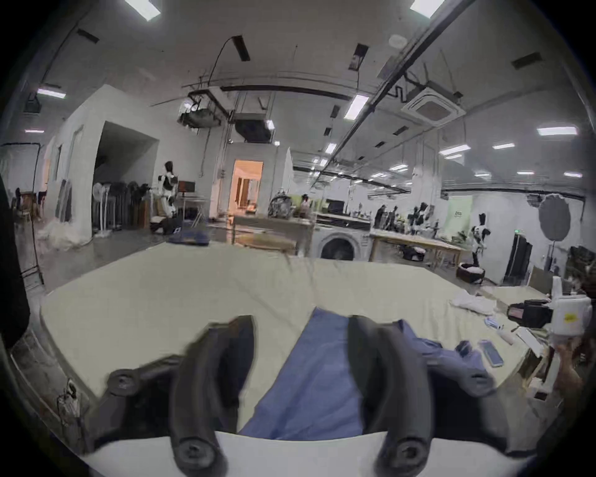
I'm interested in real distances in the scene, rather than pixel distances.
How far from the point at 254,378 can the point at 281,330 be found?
0.580 ft

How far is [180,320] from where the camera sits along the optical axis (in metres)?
0.390

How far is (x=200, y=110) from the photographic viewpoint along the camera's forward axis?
157.17 inches

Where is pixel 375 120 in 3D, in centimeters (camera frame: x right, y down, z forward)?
(341.1, -523.2, 622.5)

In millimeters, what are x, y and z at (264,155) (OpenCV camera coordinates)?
(-1295, -3201, 6185)

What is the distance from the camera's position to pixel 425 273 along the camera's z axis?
1.149 meters

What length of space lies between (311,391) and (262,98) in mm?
8471

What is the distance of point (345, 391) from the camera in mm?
273

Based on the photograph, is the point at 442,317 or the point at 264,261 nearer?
the point at 442,317

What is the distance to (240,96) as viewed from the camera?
5092 mm

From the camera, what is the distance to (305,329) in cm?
47.1

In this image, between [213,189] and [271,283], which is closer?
[271,283]

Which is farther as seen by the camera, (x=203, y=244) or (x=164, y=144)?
(x=164, y=144)

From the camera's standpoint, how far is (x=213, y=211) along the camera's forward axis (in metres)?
5.915

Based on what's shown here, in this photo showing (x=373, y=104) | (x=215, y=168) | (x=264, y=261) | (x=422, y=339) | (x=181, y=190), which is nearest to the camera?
(x=422, y=339)

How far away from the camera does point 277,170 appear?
6.325 meters

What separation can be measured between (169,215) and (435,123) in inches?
240.28

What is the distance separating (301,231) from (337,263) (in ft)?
2.679

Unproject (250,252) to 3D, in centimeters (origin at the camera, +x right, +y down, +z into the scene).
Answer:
(-30.4, 8.6, 110.1)

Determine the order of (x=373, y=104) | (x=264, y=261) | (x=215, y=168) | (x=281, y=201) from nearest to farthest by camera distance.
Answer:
(x=264, y=261), (x=281, y=201), (x=373, y=104), (x=215, y=168)

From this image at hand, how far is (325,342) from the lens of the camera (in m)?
0.430

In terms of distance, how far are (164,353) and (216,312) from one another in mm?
212

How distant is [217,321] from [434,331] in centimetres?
73.5
